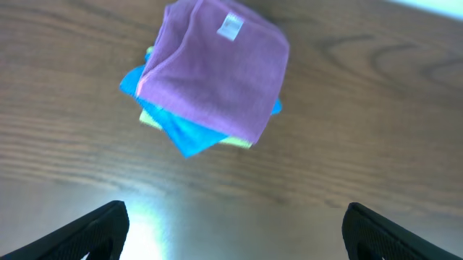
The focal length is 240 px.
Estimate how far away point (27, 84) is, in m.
0.29
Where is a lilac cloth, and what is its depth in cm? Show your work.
Location: (213, 76)
Opposite edges: (156, 41), (280, 86)
Span in the image = √((280 - 156)² + (86 - 41)²) = 132 px
Actual span ≈ 14.4 cm
Distance from the camera = focal length · actual span / span in the image = 240 · 14.4 / 132 = 26.2 cm
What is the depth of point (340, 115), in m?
0.37
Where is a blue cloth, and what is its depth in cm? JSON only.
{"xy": [193, 137], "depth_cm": 27.3}
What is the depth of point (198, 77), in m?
0.25
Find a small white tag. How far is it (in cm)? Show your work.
Location: (232, 24)
Opposite edges: (224, 36), (237, 16)
Span in the image = √((237 - 224)² + (36 - 16)²) = 24 px
Actual span ≈ 2.8 cm
Distance from the camera = focal length · actual span / span in the image = 240 · 2.8 / 24 = 28.0 cm
